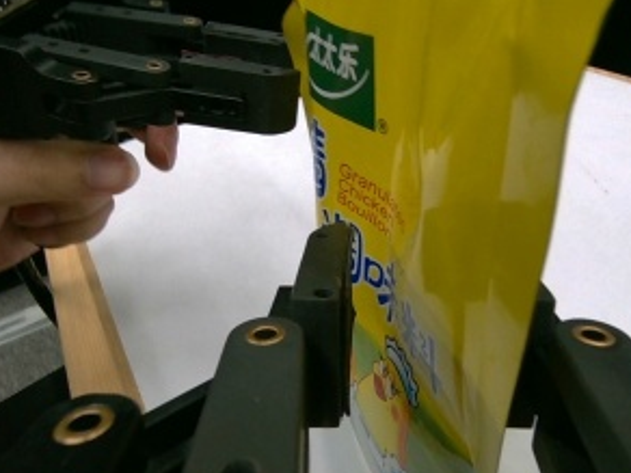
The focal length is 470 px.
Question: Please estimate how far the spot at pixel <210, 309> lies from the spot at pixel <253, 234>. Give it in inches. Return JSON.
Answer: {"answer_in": 2.8}

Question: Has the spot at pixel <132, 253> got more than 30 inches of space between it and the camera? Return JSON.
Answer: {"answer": false}

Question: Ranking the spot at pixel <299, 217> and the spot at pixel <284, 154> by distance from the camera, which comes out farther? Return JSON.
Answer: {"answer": "spot at pixel <284, 154>"}

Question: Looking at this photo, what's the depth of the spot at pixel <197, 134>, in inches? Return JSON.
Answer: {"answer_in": 18.5}

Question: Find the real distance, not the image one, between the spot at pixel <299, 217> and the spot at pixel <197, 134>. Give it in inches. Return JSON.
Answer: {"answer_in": 7.3}

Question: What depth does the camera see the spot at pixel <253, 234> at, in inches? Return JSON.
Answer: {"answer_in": 13.0}

